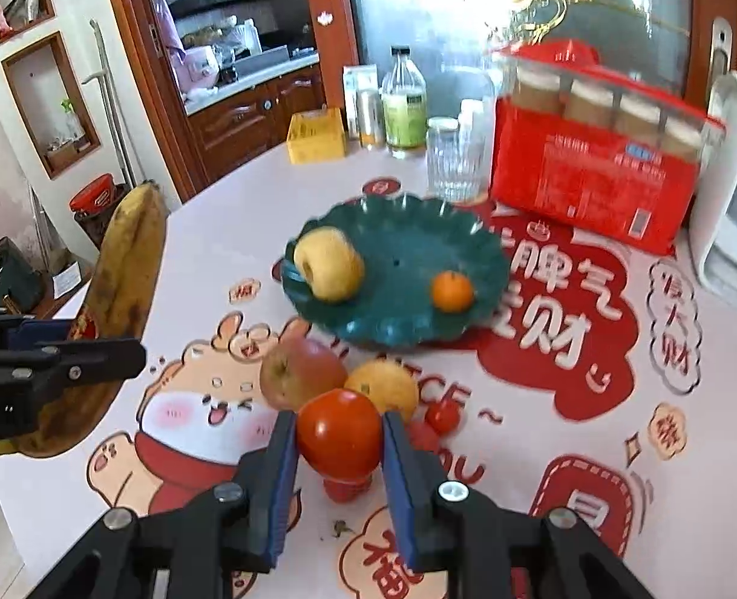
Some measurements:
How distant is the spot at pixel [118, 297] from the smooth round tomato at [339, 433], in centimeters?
11.0
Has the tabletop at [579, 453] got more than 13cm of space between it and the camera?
Yep.
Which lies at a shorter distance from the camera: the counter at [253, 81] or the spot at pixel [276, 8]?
counter at [253, 81]
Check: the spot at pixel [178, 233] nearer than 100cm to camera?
Yep.
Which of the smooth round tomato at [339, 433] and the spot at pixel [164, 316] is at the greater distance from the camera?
spot at pixel [164, 316]
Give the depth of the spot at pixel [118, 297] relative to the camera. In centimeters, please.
13.3
